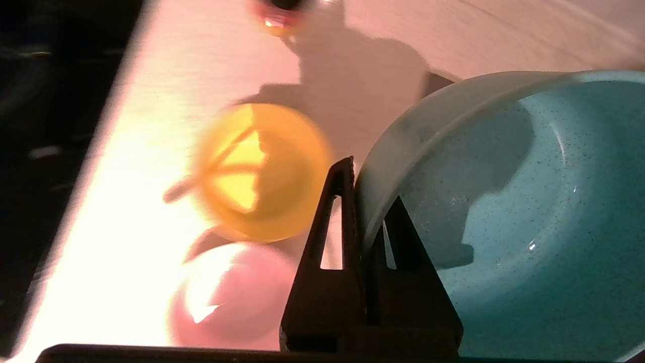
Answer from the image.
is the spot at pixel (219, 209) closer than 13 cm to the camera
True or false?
False.
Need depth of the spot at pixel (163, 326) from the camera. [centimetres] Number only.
29.6
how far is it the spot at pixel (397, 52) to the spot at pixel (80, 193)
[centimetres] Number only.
33.3
